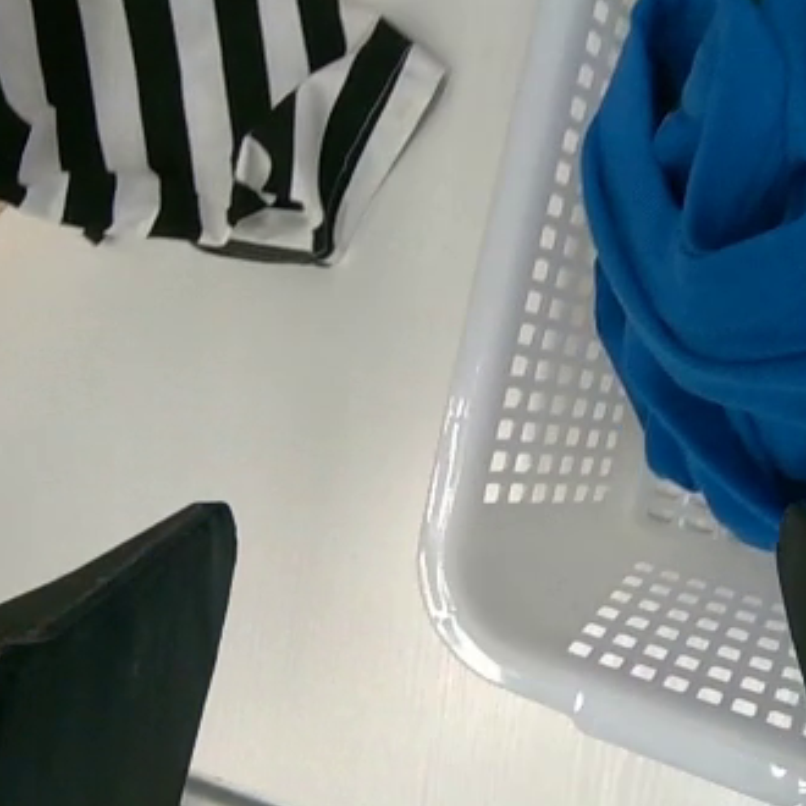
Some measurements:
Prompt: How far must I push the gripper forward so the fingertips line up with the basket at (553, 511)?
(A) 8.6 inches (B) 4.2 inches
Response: B

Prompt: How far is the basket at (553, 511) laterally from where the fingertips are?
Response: right: 0.6 inches

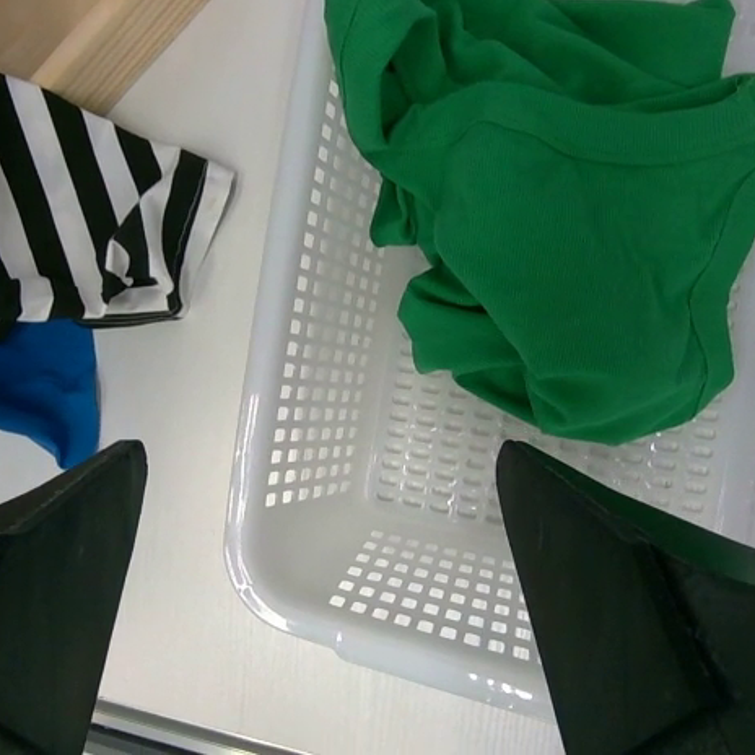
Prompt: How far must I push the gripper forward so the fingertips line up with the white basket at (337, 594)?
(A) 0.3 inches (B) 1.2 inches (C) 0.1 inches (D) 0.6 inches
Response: B

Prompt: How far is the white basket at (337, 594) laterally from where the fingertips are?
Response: right: 0.3 inches

